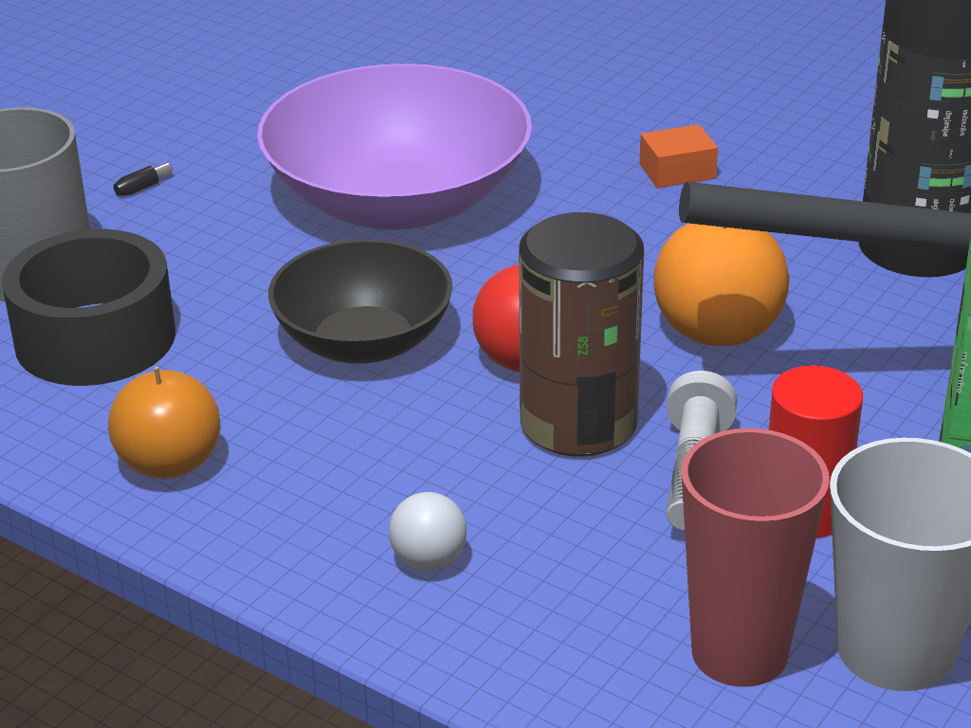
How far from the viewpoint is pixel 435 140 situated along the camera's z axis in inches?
52.14

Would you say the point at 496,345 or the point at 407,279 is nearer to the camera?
the point at 496,345

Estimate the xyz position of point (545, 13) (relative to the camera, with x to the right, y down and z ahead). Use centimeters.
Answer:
(4.7, -27.6, 151.4)

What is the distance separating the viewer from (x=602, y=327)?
1006mm

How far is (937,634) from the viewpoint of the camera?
2.901ft

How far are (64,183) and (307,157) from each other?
18.9 cm

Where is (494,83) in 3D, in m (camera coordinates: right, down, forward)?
(0.006, -0.190, 1.304)

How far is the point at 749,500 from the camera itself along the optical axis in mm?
912

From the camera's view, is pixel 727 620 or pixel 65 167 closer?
pixel 727 620

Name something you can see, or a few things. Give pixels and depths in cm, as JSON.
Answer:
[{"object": "bowl", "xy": [360, 299], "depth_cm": 117.7}, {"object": "can", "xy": [579, 333], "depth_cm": 100.6}]

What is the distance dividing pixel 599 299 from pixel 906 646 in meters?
0.238

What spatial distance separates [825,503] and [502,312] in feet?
0.718

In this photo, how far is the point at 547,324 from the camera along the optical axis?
100.9 cm

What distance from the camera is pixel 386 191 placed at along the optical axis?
1.286m

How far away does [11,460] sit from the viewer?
1.064 metres

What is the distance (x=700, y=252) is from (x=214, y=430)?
29.5 centimetres

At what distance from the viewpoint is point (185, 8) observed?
153.2 cm

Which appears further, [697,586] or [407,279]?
[407,279]
